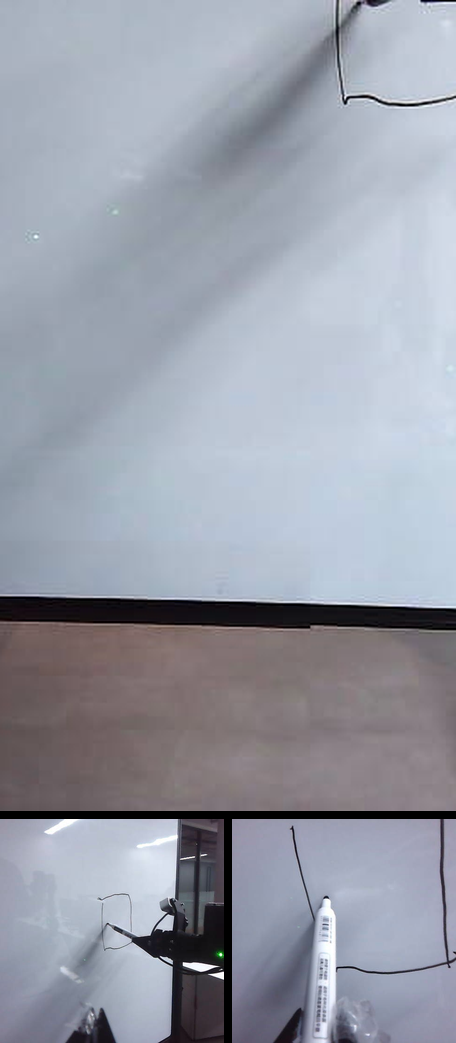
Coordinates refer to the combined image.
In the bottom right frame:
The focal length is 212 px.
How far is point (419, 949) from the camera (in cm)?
16.6
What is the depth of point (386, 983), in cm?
17.6
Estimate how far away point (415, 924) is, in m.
0.160
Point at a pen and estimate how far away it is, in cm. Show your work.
Position in the image: (321, 973)
Opposite edges: (310, 970), (335, 973)
Size in pixels = √((335 - 310)² + (973 - 970)²) = 25 px
True size ≈ 1.3 cm
Distance from the camera = focal length · true size / size in pixels = 212 · 1.3 / 25 = 11.0 cm
